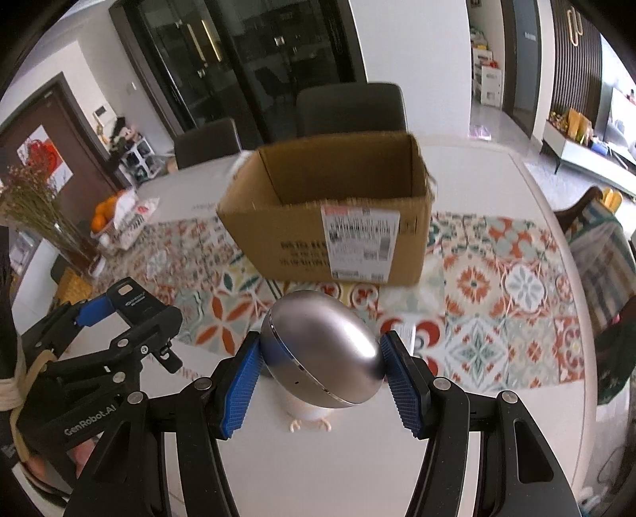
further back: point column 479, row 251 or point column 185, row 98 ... point column 185, row 98
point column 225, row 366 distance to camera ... 8 centimeters
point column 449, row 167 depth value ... 44 centimeters
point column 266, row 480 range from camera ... 22 centimeters
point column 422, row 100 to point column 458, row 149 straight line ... 91 centimeters
